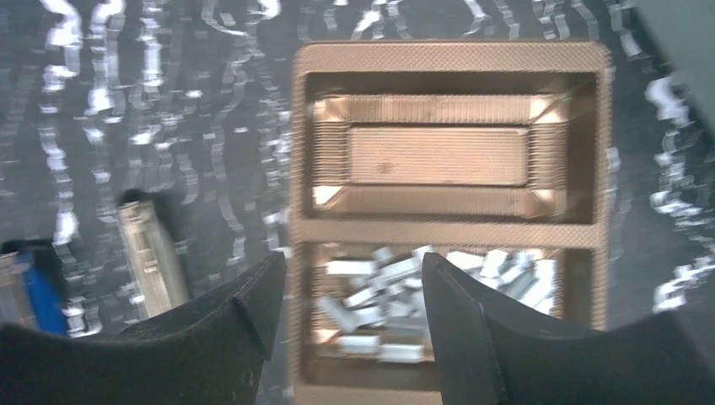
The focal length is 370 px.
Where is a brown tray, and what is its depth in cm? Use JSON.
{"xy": [453, 131], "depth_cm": 27.7}
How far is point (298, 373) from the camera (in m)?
0.241
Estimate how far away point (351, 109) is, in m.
0.280
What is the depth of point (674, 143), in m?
0.267
